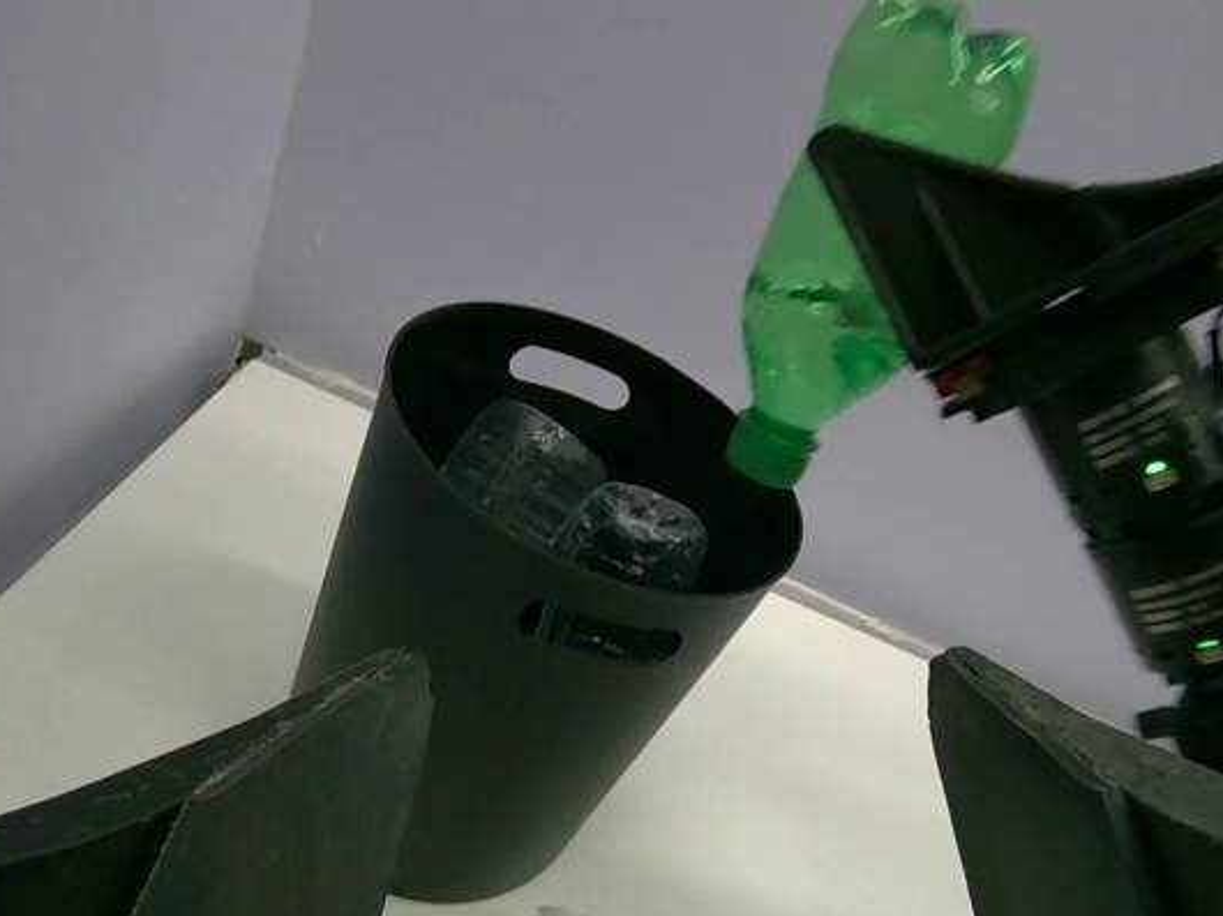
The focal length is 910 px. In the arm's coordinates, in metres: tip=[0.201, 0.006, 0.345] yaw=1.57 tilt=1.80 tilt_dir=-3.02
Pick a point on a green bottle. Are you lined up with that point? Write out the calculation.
Green bottle: at (935, 86)
Going straight down, the gripper lands: below the image
Error right in the image ≈ 0.038 m
Error up in the image ≈ 0.193 m
Image right, in the arm's axes = (cos(yaw), sin(yaw)) = (cos(1.57), sin(1.57)) = (0.001, 1.000)
Image up, in the arm's axes = (-sin(yaw), cos(yaw)) = (-1.000, 0.001)
Move = error right × image right + error up × image up = 0.038 × (0.001, 1.000) + 0.193 × (-1.000, 0.001) = (-0.193, 0.038) m
Target = tip + move = (0.201, 0.006) + (-0.193, 0.038) = (0.008, 0.044) m
Length of the move = √((-0.193)² + 0.038²) = 0.197 m
Lined up (within 0.02 m)? 0.197 ≥ 0.02, so no
